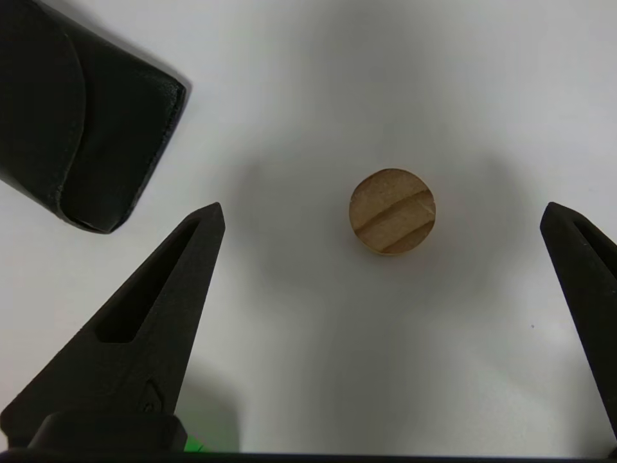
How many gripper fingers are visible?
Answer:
Two gripper fingers are visible.
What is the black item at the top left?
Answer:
It looks like a black leather-like case or pouch with a flap.
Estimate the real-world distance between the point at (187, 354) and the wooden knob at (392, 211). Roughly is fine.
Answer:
approximately 10 cm
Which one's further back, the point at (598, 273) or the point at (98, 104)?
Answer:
the point at (98, 104)
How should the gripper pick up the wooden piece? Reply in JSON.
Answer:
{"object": "round wooden piece", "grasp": "close the fingers on opposite sides of its edge", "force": "gentle but firm"}
